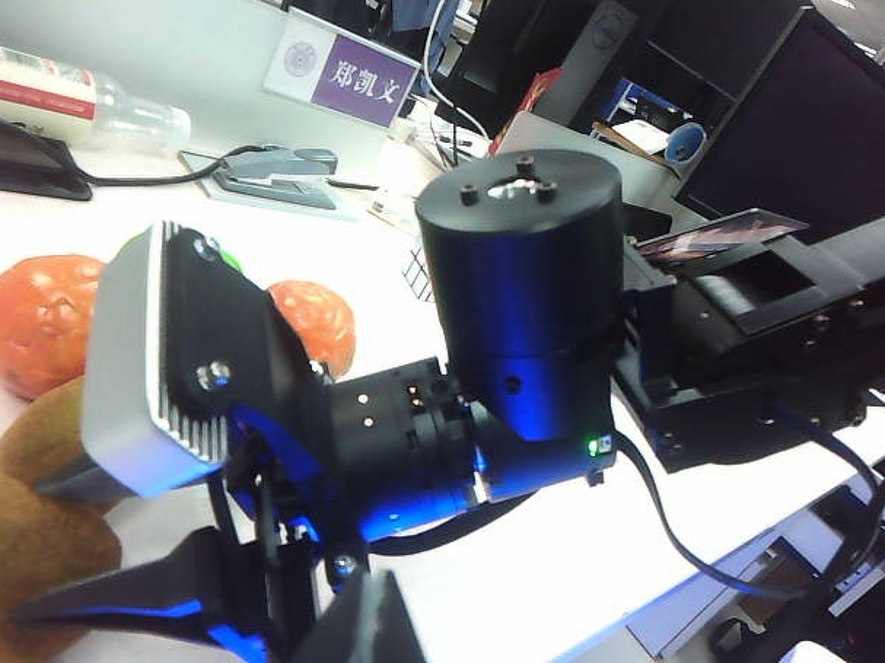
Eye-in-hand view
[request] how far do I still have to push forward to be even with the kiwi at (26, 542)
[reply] The axial distance from the jaws to the kiwi at (26, 542) is 86 mm.
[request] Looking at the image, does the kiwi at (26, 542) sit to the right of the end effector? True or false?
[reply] false
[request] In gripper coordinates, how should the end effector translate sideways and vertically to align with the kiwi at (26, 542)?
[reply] Aligning the claw with the kiwi at (26, 542) in the gripper's own frame takes 123 mm left and 88 mm down.
